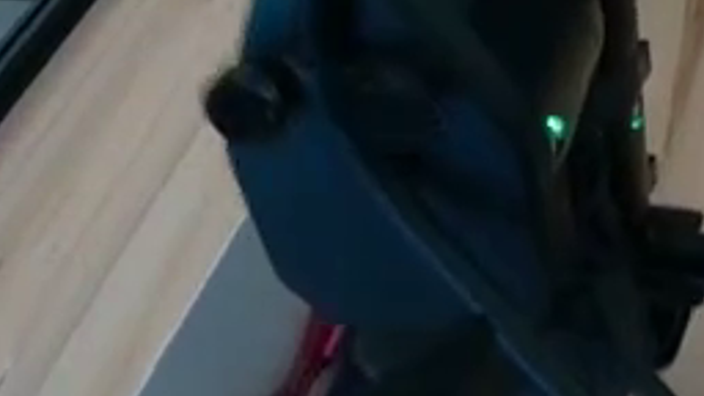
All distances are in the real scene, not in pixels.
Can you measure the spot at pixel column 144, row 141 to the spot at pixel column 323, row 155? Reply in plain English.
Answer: Best guess: 39 centimetres.
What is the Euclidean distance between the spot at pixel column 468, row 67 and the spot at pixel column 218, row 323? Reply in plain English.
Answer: Close to 23 centimetres.
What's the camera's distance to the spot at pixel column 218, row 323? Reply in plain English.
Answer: 35 centimetres, roughly.
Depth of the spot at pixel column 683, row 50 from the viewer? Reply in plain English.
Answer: About 44 centimetres from the camera.
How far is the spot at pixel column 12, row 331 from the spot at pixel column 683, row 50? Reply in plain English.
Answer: About 36 centimetres apart.
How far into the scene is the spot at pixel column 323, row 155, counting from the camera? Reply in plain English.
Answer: Estimated at 15 centimetres.
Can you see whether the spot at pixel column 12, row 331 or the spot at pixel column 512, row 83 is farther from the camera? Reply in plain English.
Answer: The spot at pixel column 12, row 331, it's more distant.
